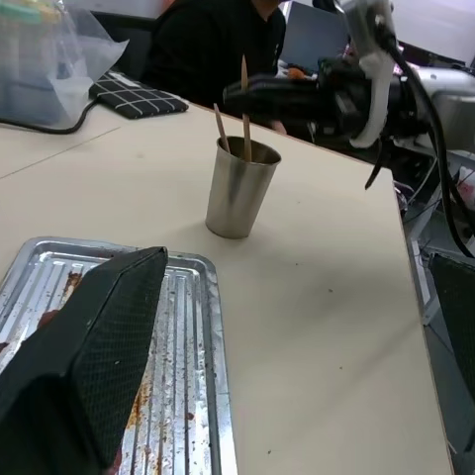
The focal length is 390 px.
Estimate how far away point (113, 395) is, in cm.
6.9
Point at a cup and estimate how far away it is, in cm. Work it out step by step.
Pixel: (239, 183)
Edge pixels: (212, 184), (266, 192)
Apparent size = √((266 − 212)² + (192 − 184)²) = 55 px
True size ≈ 5.4 cm
Distance = focal length × true size / apparent size = 390 × 5.4 / 55 = 38.3 cm
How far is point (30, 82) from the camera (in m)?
0.449
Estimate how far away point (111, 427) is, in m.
0.068
